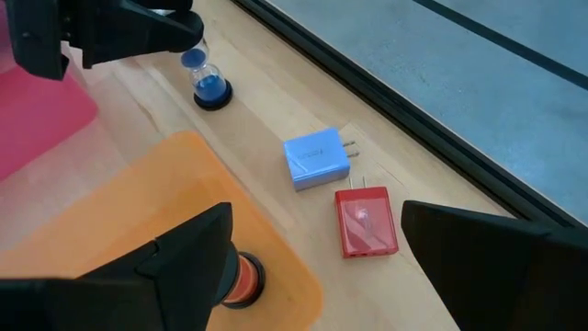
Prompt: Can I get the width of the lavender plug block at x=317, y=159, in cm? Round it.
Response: roughly 6 cm

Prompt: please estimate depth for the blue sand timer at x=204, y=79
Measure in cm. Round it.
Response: roughly 33 cm

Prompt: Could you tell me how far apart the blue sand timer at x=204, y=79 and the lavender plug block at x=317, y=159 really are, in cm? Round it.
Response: roughly 16 cm

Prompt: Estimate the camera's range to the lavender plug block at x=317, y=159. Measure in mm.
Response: roughly 280 mm

